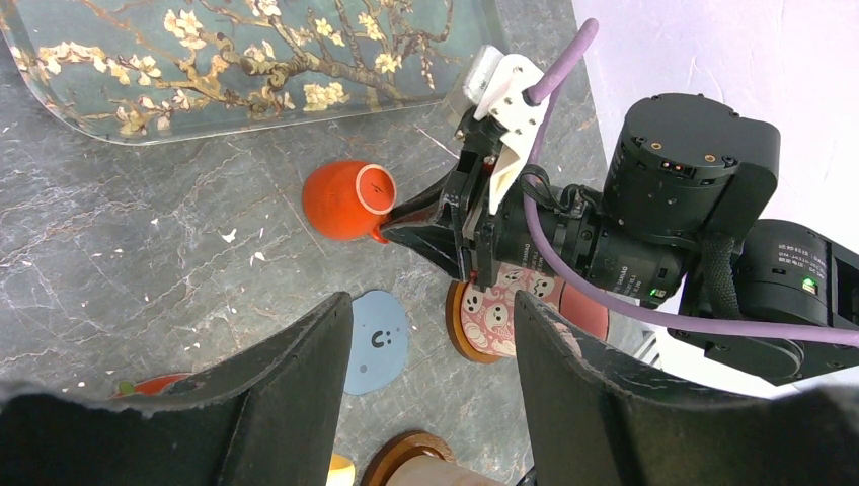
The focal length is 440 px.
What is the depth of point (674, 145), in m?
0.195
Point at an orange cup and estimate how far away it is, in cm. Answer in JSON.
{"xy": [349, 187], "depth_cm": 31.9}
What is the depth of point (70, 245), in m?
0.247
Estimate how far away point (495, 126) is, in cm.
20.5
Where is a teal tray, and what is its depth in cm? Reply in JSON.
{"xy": [153, 71], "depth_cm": 27.8}
